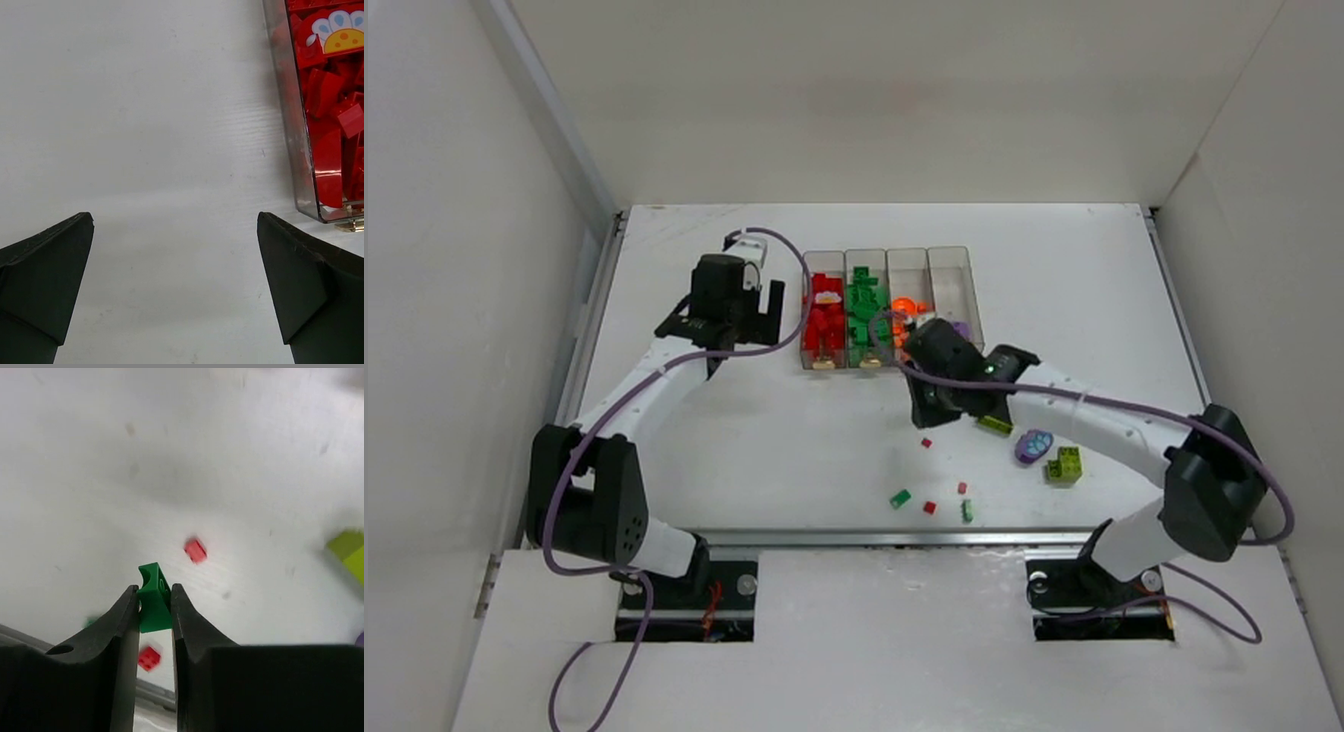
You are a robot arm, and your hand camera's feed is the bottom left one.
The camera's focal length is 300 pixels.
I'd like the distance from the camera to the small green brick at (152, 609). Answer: 14.3 centimetres
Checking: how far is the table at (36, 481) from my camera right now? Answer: 21.9 centimetres
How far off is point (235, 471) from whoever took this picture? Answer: 20.6 centimetres
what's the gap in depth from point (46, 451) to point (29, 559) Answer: 3.3 centimetres
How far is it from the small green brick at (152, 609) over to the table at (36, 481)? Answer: 14.5 centimetres
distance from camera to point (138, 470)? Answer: 21.0 centimetres
